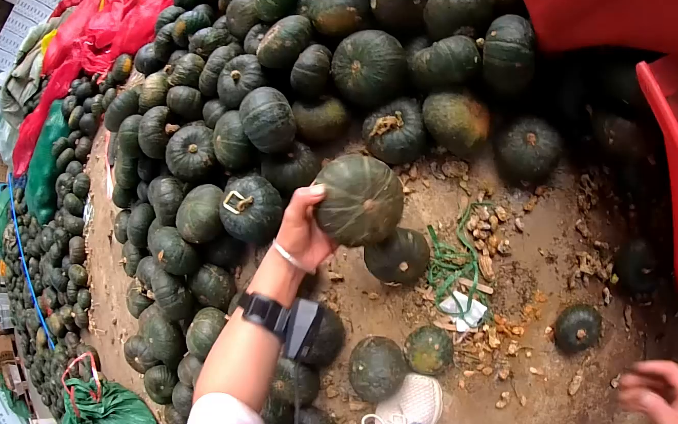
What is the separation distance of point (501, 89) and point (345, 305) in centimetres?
43.0

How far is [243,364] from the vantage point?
0.971 feet

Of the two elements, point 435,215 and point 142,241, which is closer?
point 435,215

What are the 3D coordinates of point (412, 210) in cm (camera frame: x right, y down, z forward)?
(12.2, -0.3, 51.9)

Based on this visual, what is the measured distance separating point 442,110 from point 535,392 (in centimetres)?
48.2

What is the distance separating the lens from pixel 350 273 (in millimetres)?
542

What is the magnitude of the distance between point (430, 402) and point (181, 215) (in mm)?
531

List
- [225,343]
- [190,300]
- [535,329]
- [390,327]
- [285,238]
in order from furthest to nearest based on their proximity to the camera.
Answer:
[190,300], [390,327], [535,329], [285,238], [225,343]

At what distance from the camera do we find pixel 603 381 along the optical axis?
1.101ft

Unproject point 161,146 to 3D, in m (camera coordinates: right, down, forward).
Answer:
(-0.384, -0.142, 0.586)

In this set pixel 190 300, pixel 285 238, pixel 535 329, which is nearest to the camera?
pixel 285 238

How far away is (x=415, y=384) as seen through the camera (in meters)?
0.44

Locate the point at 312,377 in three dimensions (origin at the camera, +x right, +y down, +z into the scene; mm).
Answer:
(-58, 296, 515)

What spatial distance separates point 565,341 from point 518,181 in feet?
0.89

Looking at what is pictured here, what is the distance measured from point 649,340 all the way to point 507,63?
1.709 ft

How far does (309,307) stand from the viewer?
34.4cm

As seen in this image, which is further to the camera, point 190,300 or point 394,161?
point 190,300

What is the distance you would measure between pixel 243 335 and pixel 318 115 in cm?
35.5

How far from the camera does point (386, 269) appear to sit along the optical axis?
1.494 ft

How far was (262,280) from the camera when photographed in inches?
14.43

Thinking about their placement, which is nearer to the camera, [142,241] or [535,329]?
[535,329]

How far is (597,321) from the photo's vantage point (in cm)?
32.3

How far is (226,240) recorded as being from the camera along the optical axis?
0.57m
